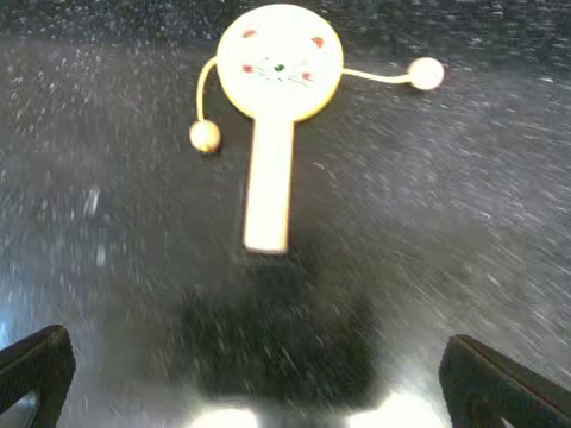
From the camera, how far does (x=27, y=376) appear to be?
0.074 meters

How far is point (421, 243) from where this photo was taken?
188 millimetres

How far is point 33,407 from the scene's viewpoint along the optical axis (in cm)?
7.9

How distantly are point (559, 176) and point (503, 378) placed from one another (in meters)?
0.154

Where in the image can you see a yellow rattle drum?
[276, 68]

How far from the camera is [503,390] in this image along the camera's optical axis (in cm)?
7.6

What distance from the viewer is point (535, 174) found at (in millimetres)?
193

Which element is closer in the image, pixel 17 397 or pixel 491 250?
pixel 17 397

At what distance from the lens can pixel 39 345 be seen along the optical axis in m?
0.079

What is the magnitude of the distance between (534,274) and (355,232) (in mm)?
84

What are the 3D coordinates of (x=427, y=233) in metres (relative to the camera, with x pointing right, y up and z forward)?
(0.067, -0.009, 0.189)

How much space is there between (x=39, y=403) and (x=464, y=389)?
0.094 meters

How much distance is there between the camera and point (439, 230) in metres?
0.189

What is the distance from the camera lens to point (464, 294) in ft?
0.605

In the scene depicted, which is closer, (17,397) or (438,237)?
(17,397)

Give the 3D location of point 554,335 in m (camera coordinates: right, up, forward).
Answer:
(0.121, -0.055, 0.181)

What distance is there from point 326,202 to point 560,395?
5.08 inches
